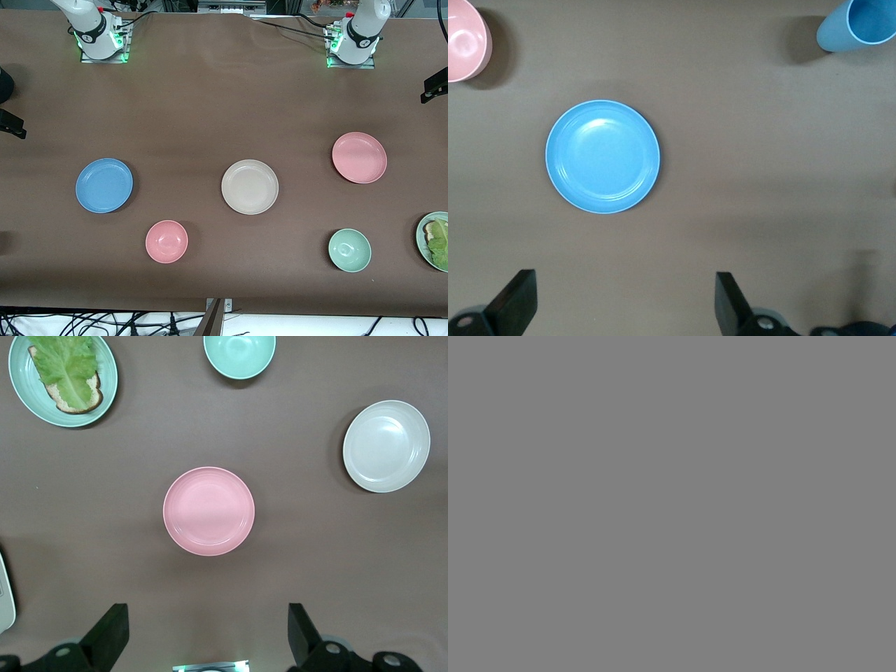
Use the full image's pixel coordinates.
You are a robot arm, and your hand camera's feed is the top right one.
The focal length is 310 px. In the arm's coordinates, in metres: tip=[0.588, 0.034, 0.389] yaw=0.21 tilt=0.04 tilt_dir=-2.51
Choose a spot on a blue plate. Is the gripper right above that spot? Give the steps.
Blue plate: pixel (603, 156)
Spot straight below the gripper: (648, 173)
Gap right in the image ≈ -0.079 m
Gap up in the image ≈ 0.031 m
Image right, in the arm's axes = (cos(yaw), sin(yaw)) = (cos(0.21), sin(0.21)) = (0.978, 0.208)
Image up, in the arm's axes = (-sin(yaw), cos(yaw)) = (-0.208, 0.978)
Move = gap right · image right + gap up · image up = -0.079 · (0.978, 0.208) + 0.031 · (-0.208, 0.978) = (-0.084, 0.014) m
Target = tip + move = (0.588, 0.034) + (-0.084, 0.014) = (0.504, 0.048) m
Distance to move = √((-0.084)² + 0.014²) = 0.085 m
Lined up (within 0.02 m)? 0.085 ≥ 0.02, so no
